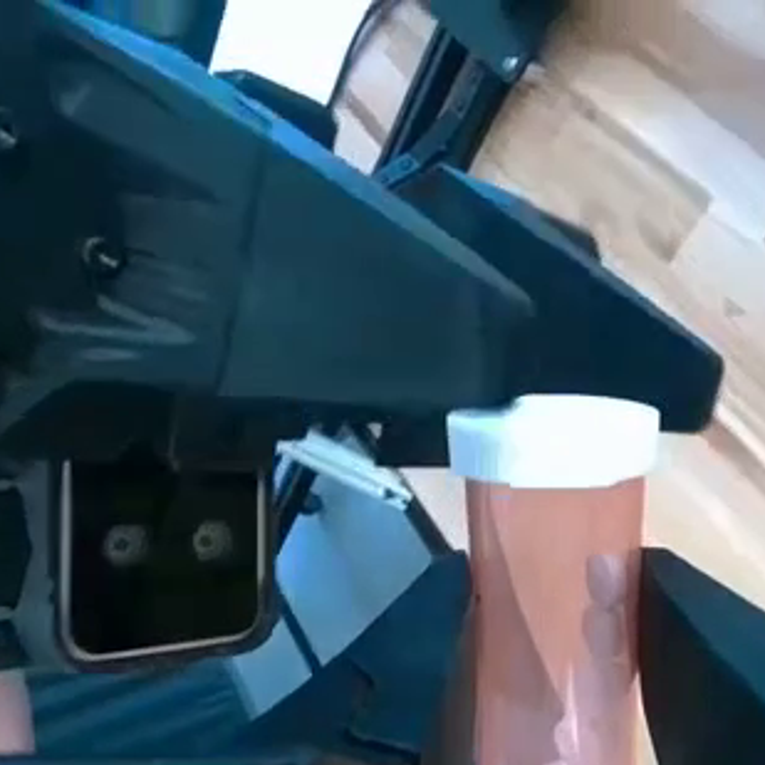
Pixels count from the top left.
**how far and which way, in camera directions (left/right, up/down, forward/back), is the white cap at x=550, y=444 from the pink medicine bottle at x=543, y=647?
[1] 1 mm to the right / 25 mm up / 4 mm back [2] 1 mm to the right / 25 mm down / 4 mm back**
1

**Fingers open to 30 mm. Is the white cap at x=550, y=444 narrow enough for them?
[1] Yes [2] No**
1

